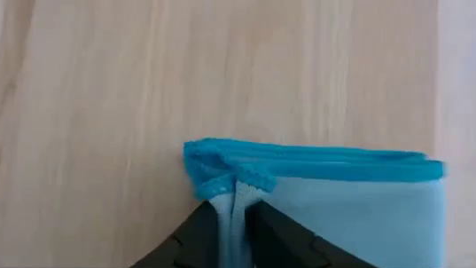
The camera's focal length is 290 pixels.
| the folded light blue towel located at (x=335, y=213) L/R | right |
